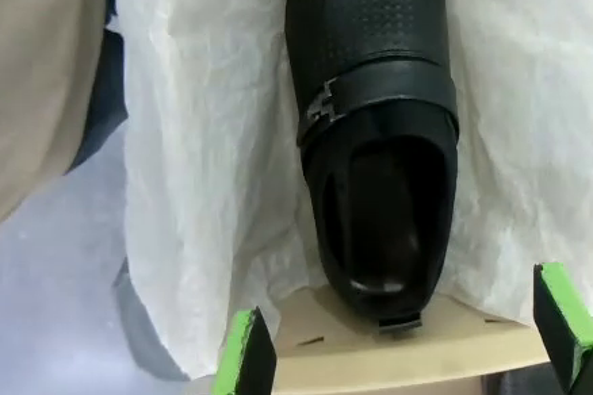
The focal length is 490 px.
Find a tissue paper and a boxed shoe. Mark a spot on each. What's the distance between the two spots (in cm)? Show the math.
Tissue paper: pixel (574, 52), depth: about 22.1 cm
Boxed shoe: pixel (371, 79), depth: about 22.0 cm
Offset in the image plane: about 10.1 cm
Depth offset = 22.1 - 22.0 = 0.1 cm
Distance = sqrt(offset in the image plane^2 + depth offset^2) = sqrt(10.1^2 + 0.1^2) = 10.1 cm
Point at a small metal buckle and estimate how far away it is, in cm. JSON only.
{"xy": [320, 104], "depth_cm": 22.8}
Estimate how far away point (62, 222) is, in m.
1.153
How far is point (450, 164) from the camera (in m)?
0.233
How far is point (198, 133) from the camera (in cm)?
19.7
